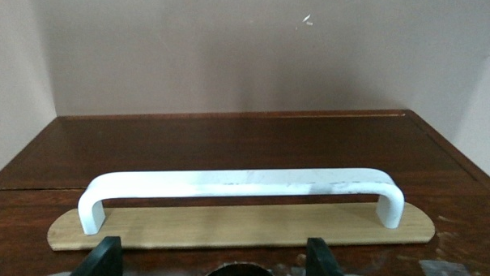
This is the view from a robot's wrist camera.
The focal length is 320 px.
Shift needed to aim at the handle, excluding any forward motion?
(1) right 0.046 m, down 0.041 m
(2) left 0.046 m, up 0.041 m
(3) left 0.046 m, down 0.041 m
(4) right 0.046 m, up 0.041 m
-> (4)
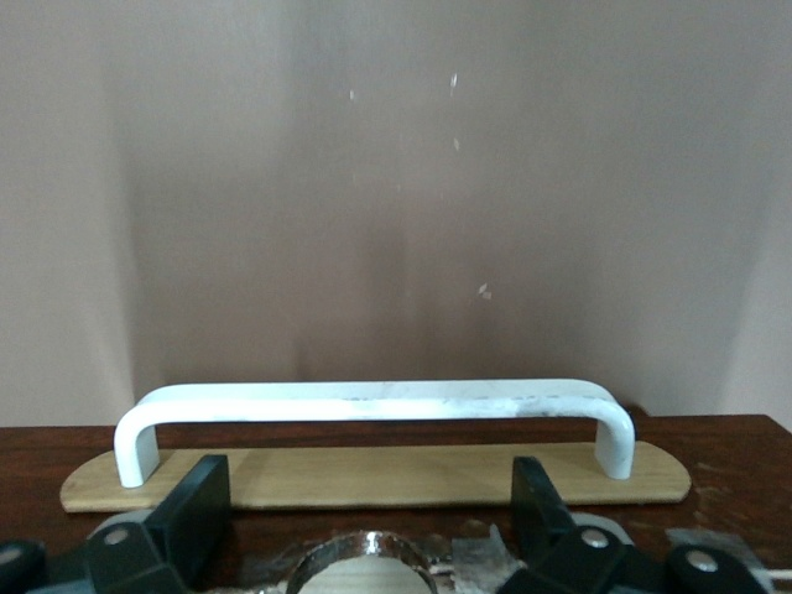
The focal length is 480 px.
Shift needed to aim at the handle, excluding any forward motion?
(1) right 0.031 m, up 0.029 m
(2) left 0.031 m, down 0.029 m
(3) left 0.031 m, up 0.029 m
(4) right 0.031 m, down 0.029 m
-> (1)
